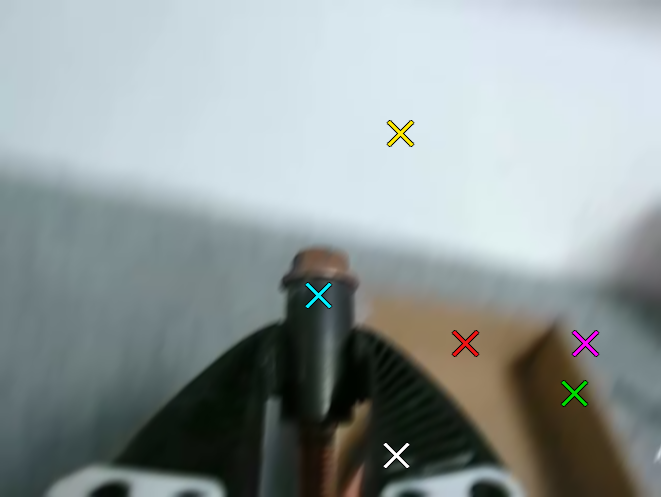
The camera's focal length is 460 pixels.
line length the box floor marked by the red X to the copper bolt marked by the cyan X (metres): 0.22
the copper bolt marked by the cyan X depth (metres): 0.13
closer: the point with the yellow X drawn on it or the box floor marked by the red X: box floor marked by the red X
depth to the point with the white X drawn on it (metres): 0.08
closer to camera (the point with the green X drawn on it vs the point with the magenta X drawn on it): point with the green X drawn on it
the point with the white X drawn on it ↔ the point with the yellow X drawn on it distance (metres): 0.34
